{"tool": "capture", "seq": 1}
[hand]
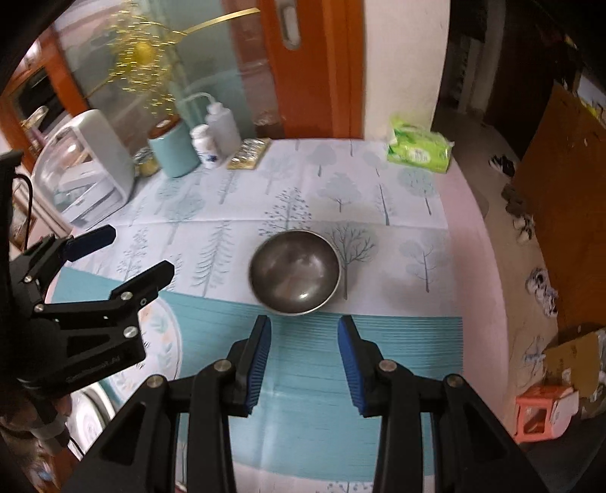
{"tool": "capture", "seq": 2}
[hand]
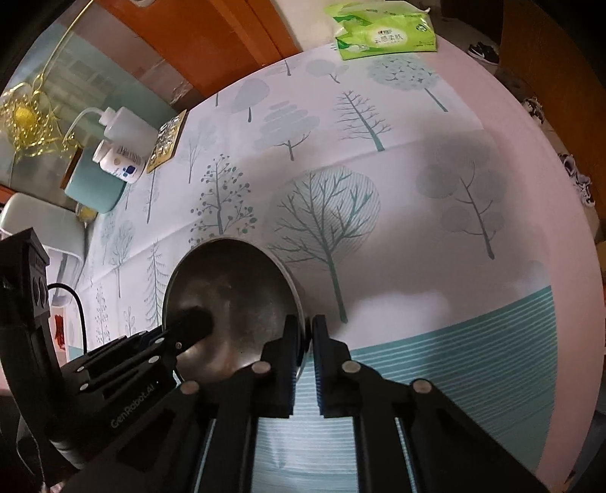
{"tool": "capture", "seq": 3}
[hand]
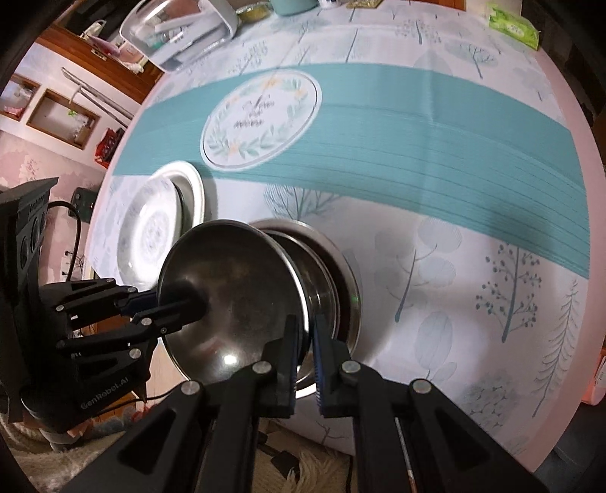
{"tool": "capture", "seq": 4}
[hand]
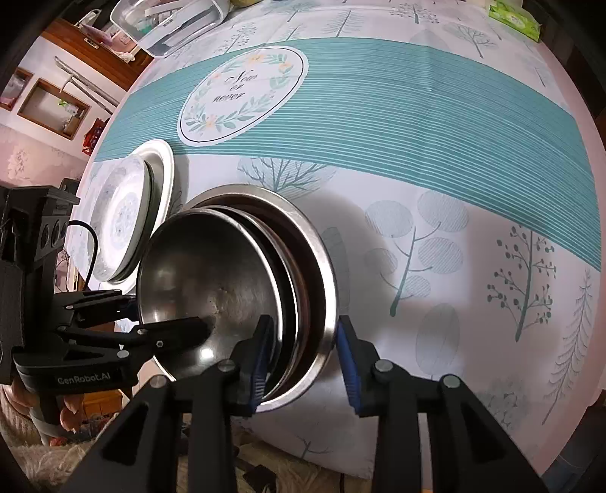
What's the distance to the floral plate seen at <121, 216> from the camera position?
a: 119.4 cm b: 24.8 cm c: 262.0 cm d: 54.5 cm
b
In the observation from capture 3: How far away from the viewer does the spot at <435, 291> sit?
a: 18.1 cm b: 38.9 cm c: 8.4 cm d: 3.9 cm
a
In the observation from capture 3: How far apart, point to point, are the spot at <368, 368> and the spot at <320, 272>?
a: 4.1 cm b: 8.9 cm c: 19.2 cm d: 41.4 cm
b
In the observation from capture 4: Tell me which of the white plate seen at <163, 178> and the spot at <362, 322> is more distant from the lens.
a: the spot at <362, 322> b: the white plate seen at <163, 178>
b
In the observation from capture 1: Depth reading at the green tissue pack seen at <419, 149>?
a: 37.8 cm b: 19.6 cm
a
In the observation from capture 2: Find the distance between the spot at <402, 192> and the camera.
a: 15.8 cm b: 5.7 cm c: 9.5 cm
a
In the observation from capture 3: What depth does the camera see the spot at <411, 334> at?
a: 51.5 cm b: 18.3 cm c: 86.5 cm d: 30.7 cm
b
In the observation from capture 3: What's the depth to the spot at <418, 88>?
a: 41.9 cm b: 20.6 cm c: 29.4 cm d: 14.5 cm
b
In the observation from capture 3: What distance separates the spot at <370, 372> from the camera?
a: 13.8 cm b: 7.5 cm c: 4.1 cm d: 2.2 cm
b
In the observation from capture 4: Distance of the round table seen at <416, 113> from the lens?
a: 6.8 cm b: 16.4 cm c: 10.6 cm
b
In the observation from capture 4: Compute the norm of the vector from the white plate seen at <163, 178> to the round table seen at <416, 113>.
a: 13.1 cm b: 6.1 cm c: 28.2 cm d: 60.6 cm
c
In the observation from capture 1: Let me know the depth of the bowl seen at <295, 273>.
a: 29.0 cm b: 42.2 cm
a
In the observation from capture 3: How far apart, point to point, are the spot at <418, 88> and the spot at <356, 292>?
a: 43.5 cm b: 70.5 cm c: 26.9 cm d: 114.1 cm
c
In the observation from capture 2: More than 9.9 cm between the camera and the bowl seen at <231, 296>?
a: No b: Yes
b
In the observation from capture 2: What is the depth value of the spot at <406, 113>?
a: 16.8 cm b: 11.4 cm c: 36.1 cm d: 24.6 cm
a
